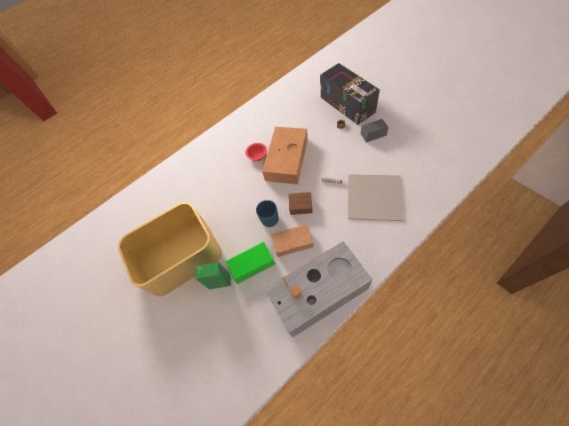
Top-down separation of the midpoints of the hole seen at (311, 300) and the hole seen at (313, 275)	4.1 centimetres
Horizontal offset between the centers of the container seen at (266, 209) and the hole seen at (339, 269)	18.9 centimetres
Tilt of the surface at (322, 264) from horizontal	0 degrees
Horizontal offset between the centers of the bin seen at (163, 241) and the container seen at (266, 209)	20.0 centimetres
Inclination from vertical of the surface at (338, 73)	90 degrees
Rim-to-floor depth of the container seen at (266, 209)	4.1 centimetres
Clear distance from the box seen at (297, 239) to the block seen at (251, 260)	1.0 centimetres
